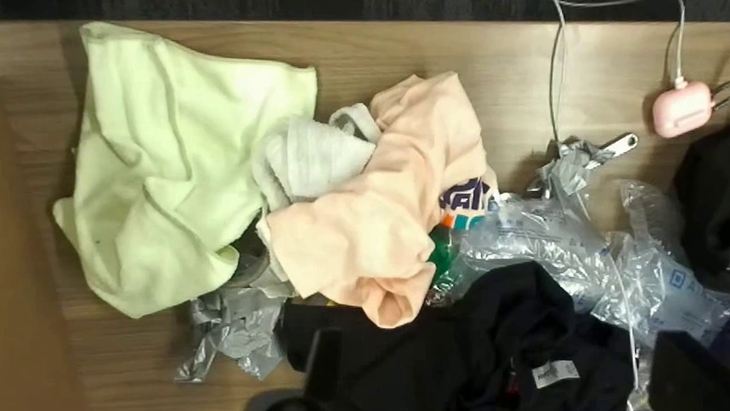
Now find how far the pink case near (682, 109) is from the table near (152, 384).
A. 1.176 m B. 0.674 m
B

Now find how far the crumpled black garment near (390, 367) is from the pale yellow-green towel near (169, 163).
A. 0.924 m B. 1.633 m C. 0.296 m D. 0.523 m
C

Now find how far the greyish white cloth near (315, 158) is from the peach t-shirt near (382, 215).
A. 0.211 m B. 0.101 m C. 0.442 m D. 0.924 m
B

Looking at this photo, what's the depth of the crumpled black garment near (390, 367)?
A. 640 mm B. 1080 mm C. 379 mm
A

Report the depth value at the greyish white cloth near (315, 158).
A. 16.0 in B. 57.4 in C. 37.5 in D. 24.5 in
D

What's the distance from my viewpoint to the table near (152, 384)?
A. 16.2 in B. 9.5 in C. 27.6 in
C

